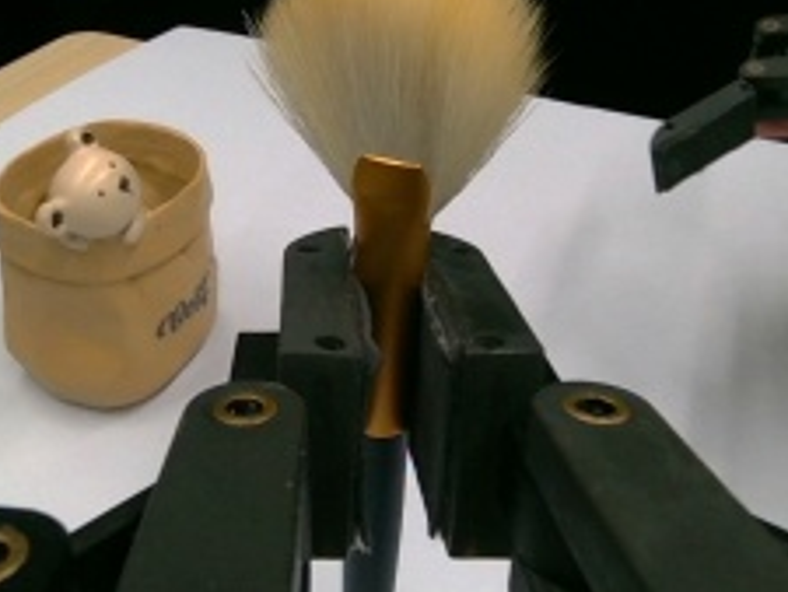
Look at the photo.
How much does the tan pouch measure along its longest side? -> 10.6 centimetres
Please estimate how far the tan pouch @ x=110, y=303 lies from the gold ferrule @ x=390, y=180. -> 17.7 centimetres
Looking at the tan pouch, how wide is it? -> 7.2 centimetres
